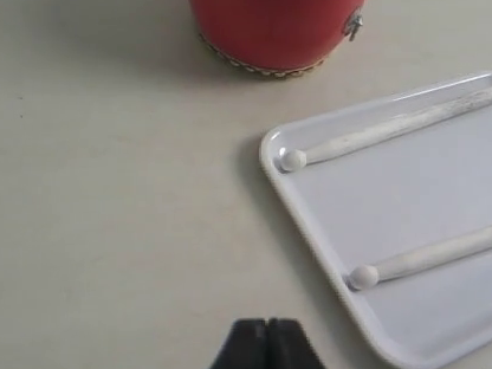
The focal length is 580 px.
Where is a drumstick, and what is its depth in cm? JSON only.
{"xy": [440, 253], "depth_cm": 39.9}
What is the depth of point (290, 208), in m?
0.39
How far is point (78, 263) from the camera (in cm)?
34.3
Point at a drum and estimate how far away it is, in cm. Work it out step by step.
Location: (272, 8)
Opposite edges: (194, 13), (361, 13)
Apparent size = 361 - 194 = 167 px
Real size ≈ 12.6 cm
Depth = focal length × real size / apparent size = 580 × 12.6 / 167 = 43.8 cm
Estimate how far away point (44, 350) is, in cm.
31.2
